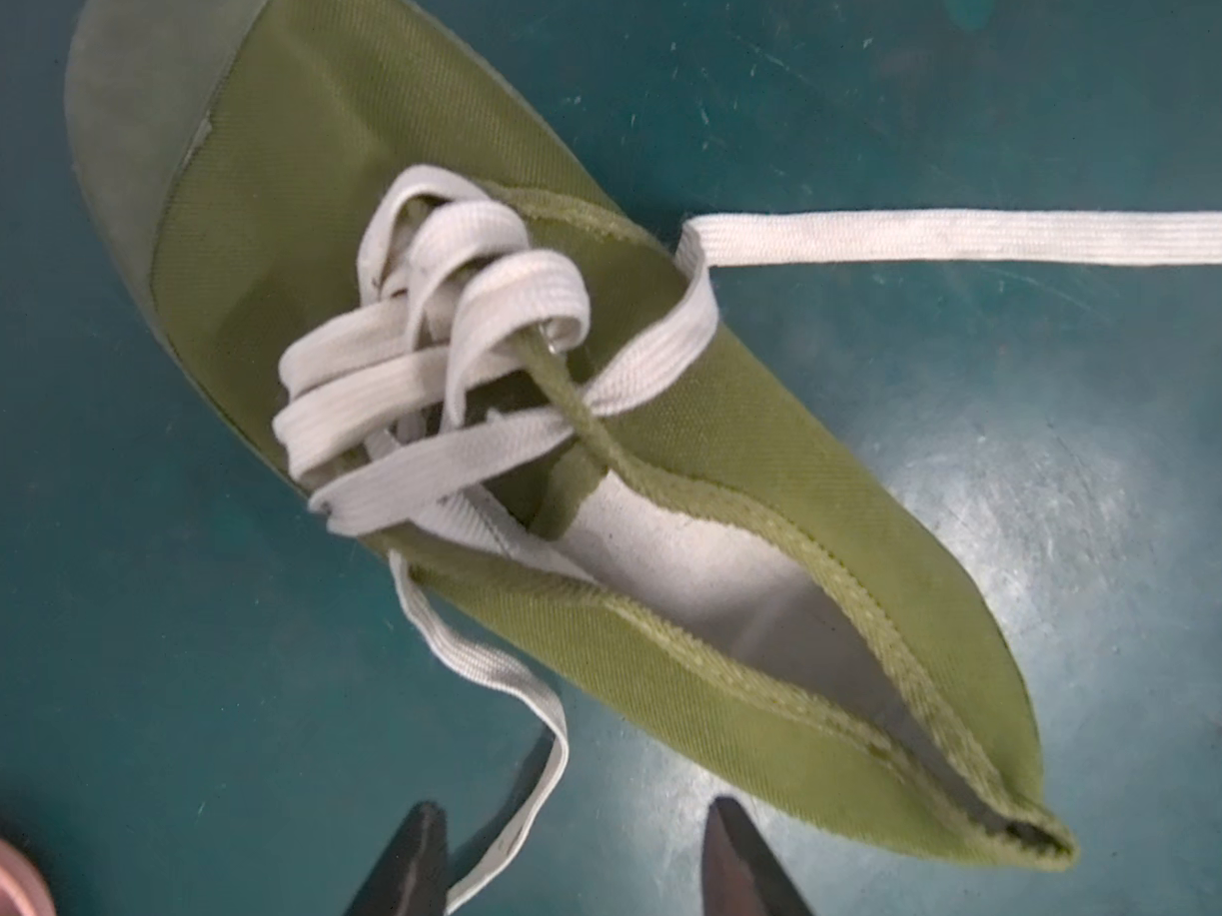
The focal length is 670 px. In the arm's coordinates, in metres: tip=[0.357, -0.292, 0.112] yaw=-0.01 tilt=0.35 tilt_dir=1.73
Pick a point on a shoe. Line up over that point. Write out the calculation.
Shoe: pixel (465, 354)
Going straight down, the gripper lands at: (593, 612)
Gap right in the picture ≈ -0.019 m
Gap up in the picture ≈ 0.066 m
Picture right, in the arm's axes = (cos(yaw), sin(yaw)) = (cos(-0.01), sin(-0.01)) = (1.000, -0.010)
Picture up, in the arm's axes = (-sin(yaw), cos(yaw)) = (0.010, 1.000)
Move = gap right × picture right + gap up × picture up = -0.019 × (1.000, -0.010) + 0.066 × (0.010, 1.000) = (-0.018, 0.066) m
Target = tip + move = (0.357, -0.292) + (-0.018, 0.066) = (0.339, -0.226) m
Distance to move = √((-0.018)² + 0.066²) = 0.068 m
Lined up before the move (within 0.02 m)? 0.068 ≥ 0.02, so no
